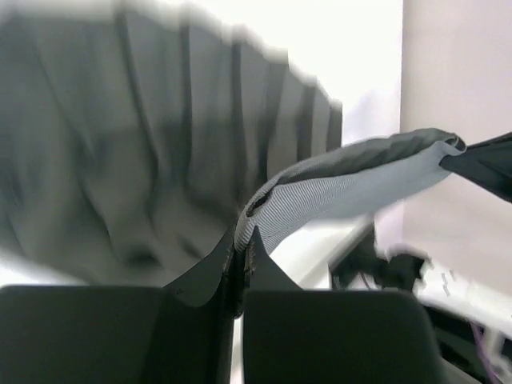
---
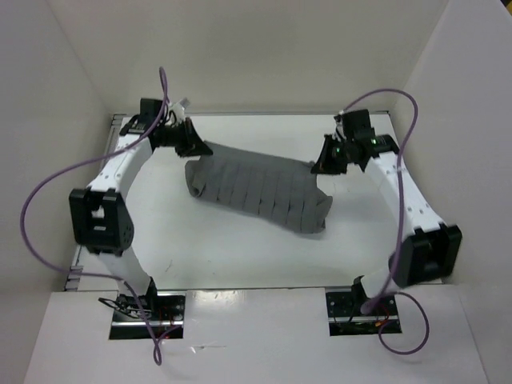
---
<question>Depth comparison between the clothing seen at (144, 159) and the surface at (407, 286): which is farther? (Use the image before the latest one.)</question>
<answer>The surface at (407, 286).</answer>
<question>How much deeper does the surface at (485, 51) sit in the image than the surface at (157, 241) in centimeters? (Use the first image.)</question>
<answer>Around 30.5 centimetres.</answer>
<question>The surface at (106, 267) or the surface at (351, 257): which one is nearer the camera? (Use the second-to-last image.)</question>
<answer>The surface at (106, 267).</answer>
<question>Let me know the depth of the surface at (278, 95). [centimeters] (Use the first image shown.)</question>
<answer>Around 41.7 centimetres.</answer>
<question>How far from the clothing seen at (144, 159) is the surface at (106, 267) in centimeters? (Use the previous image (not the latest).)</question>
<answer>Around 10.2 centimetres.</answer>
